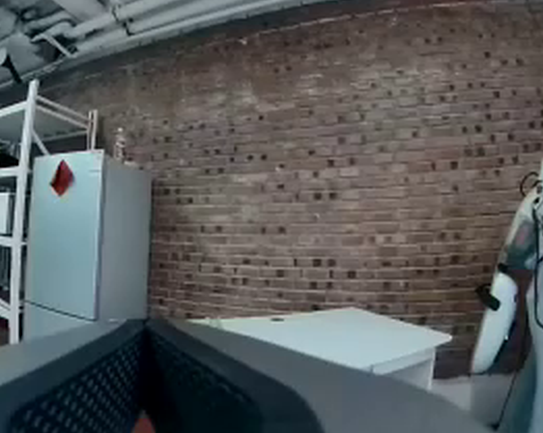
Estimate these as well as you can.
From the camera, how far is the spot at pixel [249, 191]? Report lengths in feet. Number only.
5.8
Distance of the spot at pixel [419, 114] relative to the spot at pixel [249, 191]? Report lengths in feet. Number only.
3.2
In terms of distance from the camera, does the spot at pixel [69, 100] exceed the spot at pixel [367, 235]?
yes
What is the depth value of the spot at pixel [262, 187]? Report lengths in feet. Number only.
5.8
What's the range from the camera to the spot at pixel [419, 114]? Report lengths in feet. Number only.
5.4
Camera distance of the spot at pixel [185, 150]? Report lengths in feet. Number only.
6.0
